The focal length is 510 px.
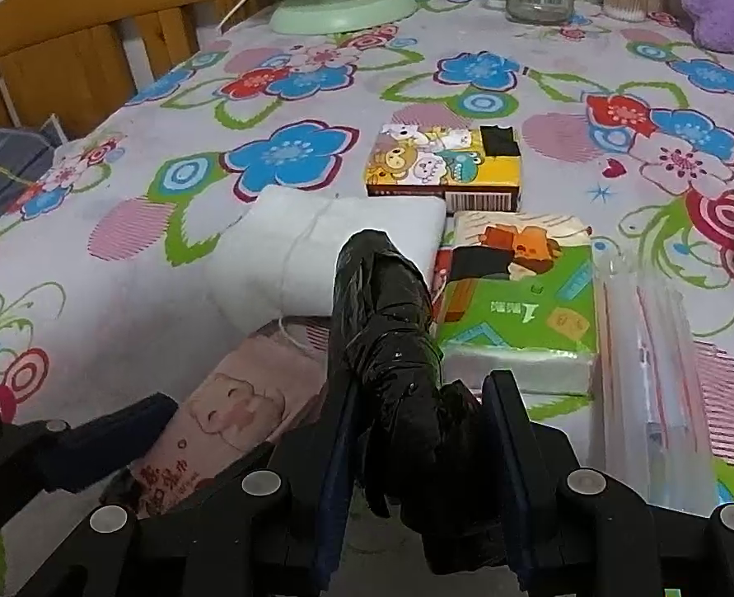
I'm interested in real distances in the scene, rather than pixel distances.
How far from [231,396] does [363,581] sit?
7.5 centimetres

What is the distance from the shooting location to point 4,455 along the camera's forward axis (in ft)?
0.367

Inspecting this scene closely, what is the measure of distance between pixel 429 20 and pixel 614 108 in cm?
26.6

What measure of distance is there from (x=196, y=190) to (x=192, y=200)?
0.034 feet

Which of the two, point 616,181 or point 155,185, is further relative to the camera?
point 155,185

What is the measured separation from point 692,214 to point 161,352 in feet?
0.859

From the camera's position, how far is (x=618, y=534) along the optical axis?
0.063m

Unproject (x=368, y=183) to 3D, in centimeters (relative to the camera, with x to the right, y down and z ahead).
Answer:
(0.0, -5.3, 23.3)

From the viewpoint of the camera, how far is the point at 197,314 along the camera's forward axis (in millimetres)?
215

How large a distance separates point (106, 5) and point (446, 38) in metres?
0.601

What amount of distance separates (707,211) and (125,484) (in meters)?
0.289

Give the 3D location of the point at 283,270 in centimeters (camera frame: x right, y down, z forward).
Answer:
(-3.1, -1.0, 18.8)

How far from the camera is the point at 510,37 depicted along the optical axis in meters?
0.420

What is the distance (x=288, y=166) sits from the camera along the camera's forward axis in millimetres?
287

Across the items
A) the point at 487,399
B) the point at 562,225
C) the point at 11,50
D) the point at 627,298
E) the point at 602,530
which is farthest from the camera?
the point at 11,50

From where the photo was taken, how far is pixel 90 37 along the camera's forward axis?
702mm

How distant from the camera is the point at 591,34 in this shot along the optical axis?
423 millimetres

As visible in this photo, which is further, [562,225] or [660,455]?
[562,225]

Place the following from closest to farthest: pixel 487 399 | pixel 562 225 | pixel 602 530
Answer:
pixel 602 530 → pixel 487 399 → pixel 562 225

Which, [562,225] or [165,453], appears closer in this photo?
[165,453]

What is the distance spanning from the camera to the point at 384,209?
0.713 feet

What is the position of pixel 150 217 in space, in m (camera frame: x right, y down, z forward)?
(-0.126, -0.044, 0.273)

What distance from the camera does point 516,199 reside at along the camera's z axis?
221mm
